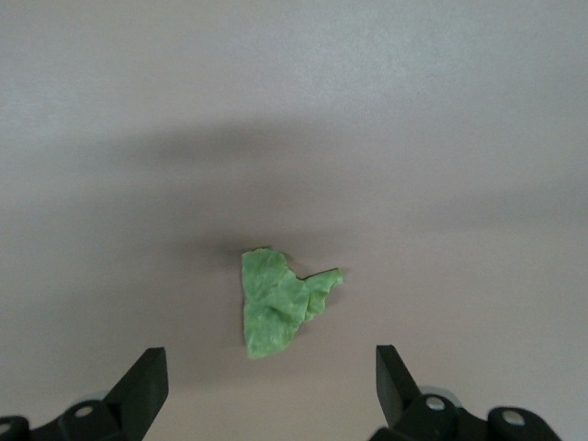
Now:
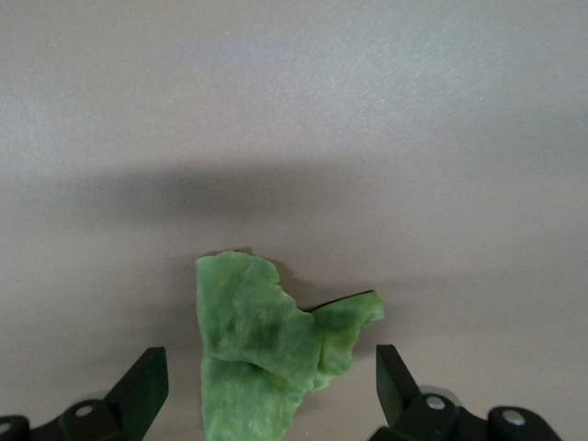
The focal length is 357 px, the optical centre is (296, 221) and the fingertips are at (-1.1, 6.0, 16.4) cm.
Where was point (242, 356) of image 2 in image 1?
[267, 303]
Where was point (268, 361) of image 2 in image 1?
[280, 306]
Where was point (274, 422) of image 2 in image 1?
[283, 337]
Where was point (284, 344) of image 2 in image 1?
[289, 297]
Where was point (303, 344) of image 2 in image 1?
[299, 297]
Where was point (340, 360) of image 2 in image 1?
[319, 305]
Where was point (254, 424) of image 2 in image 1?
[273, 338]
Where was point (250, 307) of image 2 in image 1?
[270, 277]
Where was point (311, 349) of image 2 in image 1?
[303, 300]
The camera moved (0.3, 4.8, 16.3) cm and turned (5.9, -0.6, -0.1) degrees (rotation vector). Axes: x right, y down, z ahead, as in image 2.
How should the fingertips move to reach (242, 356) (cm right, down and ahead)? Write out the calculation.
Same point in image 1: (267, 303)
Lens distortion: small
Corrected for the turn = (267, 303) rotated by (-5.9, 0.6, 0.1) degrees = (270, 343)
Disparity in x = 270 - 242 = 28 px
Pixels from centre = 270 - 296 = -26 px
Depth = (focal length · move right - pixels from centre · move ahead) / disparity = (357 · 0.3 - (-26) · 16.3) / 28 = (107.1 - (-423.8)) / 28 = 530.9 / 28 = 19.0 cm
Right of the camera = (x - centre x) · depth / focal length = (242 - 296) · 19.0 / 357 = -2.9 cm
Down from the camera = (y - centre y) · depth / focal length = (356 - 221) · 19.0 / 357 = 7.2 cm
Offset = (right, down, depth) - fingertips = (-2.9, 7.2, 19.0) - (-1.1, 6.0, 16.4) = (-1.8, 1.2, 2.6) cm
Would the fingertips close on that exact spot? no
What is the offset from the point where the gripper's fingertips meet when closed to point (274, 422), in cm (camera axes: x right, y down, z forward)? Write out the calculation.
Same point in image 1: (283, 337)
Lens distortion: small
Corrected for the turn = (283, 337) rotated by (-5.9, 0.6, 0.1) degrees = (286, 379)
Disparity in y = 379 - 422 = -43 px
Pixels from centre = 379 - 221 = 158 px
Depth = (focal length · move down - pixels from centre · move ahead) / disparity = (357 · 4.8 - 158 · 16.3) / (-43) = (1713.6 - 2575.4) / (-43) = -861.8 / (-43) = 20.0 cm
Right of the camera = (x - centre x) · depth / focal length = (274 - 296) · 20.0 / 357 = -1.2 cm
Down from the camera = (y - centre y) · depth / focal length = (422 - 221) · 20.0 / 357 = 11.3 cm
Offset = (right, down, depth) - fingertips = (-1.2, 11.3, 20.0) - (-1.1, 6.0, 16.4) = (-0.1, 5.3, 3.6) cm
Would the fingertips close on that exact spot? no
